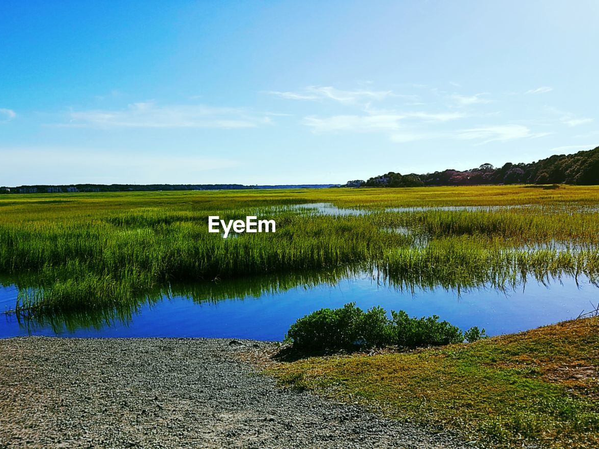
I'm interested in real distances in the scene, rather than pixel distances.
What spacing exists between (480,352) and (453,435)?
223cm

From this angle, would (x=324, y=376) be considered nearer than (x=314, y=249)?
Yes

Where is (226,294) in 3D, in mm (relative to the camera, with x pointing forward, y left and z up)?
(13335, 2550, -2440)

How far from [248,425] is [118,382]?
254 cm

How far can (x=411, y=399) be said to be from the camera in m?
4.57

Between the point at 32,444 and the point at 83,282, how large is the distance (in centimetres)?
854

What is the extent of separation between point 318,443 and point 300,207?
127ft

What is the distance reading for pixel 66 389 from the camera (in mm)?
5374

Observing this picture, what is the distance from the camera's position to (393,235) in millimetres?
21206

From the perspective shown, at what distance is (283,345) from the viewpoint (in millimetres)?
7759

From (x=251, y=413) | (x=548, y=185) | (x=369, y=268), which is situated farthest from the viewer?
(x=548, y=185)

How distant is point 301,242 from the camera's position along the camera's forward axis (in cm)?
1788

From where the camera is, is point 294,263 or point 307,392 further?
point 294,263

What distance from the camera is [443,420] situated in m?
4.09

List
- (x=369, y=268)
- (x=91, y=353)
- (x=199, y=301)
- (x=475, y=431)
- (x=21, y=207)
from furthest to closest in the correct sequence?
1. (x=21, y=207)
2. (x=369, y=268)
3. (x=199, y=301)
4. (x=91, y=353)
5. (x=475, y=431)

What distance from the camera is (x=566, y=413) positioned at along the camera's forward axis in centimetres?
397

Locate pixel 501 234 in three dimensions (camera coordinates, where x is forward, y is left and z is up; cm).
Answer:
(2146, -1110, -54)

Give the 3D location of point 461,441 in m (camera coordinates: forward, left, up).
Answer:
(3.75, -1.57, -2.10)

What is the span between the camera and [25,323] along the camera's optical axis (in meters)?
10.2

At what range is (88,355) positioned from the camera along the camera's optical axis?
22.9 ft

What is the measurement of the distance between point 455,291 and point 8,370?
38.5 feet

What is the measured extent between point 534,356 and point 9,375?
7.80m

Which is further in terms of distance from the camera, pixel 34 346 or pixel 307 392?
pixel 34 346
